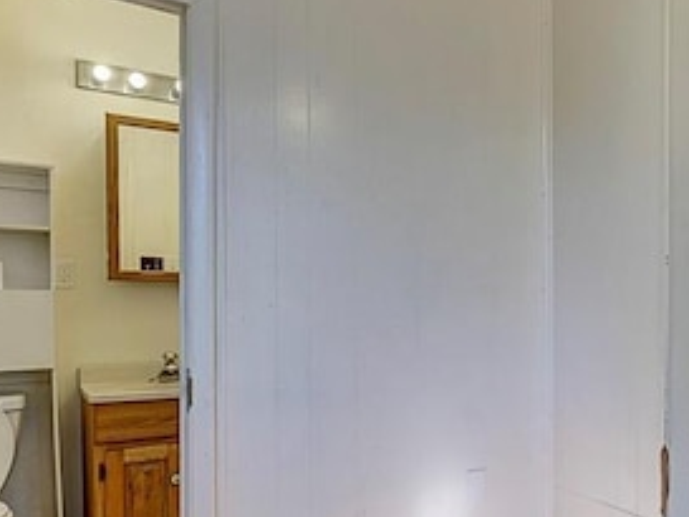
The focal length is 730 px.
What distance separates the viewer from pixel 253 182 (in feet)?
7.89

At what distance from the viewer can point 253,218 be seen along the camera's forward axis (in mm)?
2394

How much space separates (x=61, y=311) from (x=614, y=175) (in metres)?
2.37

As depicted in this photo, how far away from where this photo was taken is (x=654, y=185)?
2.40 meters

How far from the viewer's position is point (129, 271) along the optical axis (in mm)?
3478

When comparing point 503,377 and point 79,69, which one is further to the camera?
point 79,69

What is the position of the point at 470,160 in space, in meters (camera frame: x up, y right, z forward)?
(0.36, 0.49, 2.78)

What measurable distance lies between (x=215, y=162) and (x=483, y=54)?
1.13 metres

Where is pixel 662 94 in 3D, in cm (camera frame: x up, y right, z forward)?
(56, 108, 240)

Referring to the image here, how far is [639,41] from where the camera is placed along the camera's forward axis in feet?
8.25

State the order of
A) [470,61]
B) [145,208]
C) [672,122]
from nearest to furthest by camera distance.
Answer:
[672,122], [470,61], [145,208]

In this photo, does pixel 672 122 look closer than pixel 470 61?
Yes

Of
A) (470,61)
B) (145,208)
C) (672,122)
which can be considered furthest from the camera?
(145,208)

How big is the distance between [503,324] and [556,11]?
1279 millimetres

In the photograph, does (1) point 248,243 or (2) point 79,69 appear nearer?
(1) point 248,243

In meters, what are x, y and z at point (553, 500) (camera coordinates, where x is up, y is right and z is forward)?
(-0.98, 0.84, 2.78)

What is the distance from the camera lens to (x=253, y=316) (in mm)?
2366

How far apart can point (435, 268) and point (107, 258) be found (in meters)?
1.57

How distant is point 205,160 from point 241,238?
9.4 inches

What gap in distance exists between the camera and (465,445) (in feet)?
8.73

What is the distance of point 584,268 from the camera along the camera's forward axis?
2708 mm

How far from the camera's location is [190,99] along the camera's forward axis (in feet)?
7.81

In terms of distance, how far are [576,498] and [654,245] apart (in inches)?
41.1
